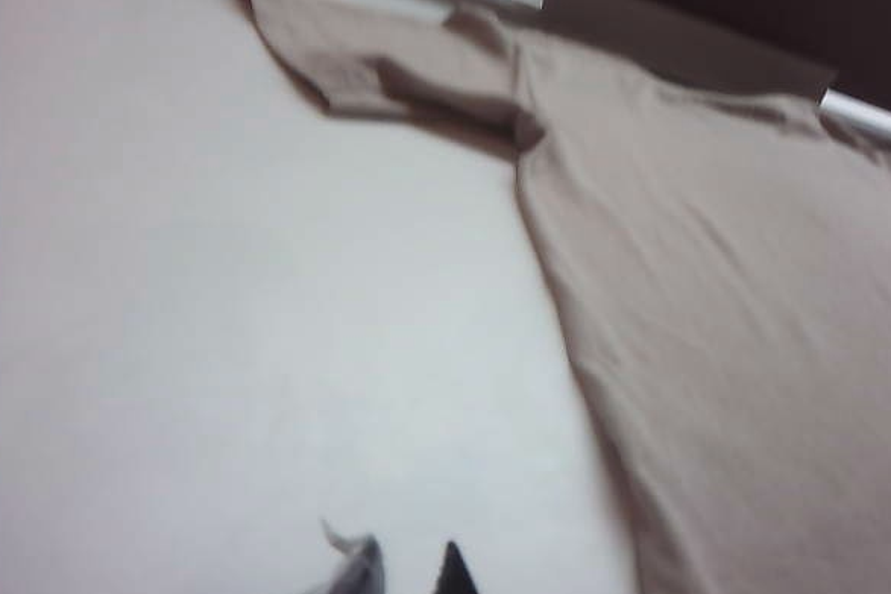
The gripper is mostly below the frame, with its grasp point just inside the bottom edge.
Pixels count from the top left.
how much further does the gripper need to advance to be level with the sleeve
(1) 39.5 cm
(2) 189.4 cm
(3) 66.6 cm
(4) 112.3 cm
(1)
how much further does the gripper need to advance to be level with the cloth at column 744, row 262
(1) 17.4 cm
(2) 33.8 cm
(3) 4.6 cm
(4) 9.0 cm
(2)
Please say whether the cloth lies to the right of the robot's hand.
(1) Yes
(2) No
(1)
By how much, and which way, is the sleeve off to the side of the gripper?
(1) right: 5.8 cm
(2) left: 5.8 cm
(2)
